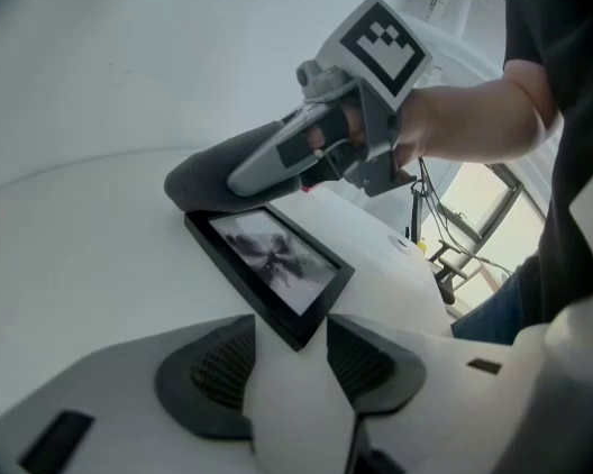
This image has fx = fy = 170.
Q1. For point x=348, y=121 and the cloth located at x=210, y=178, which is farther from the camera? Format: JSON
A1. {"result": "cloth located at x=210, y=178"}

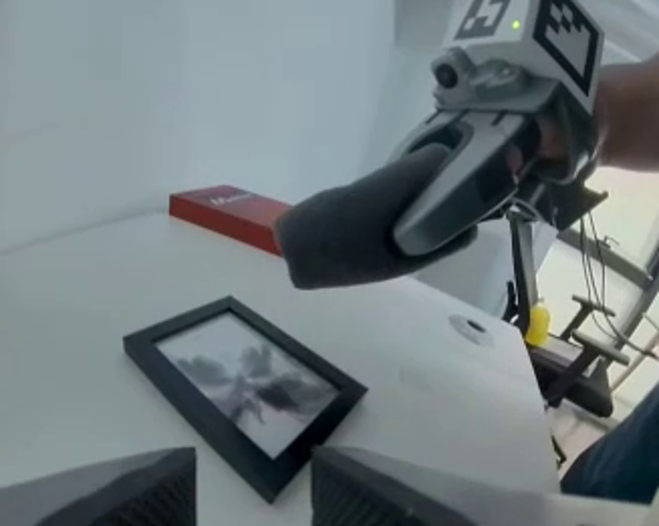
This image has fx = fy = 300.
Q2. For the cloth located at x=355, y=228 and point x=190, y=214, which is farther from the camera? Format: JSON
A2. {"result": "point x=190, y=214"}

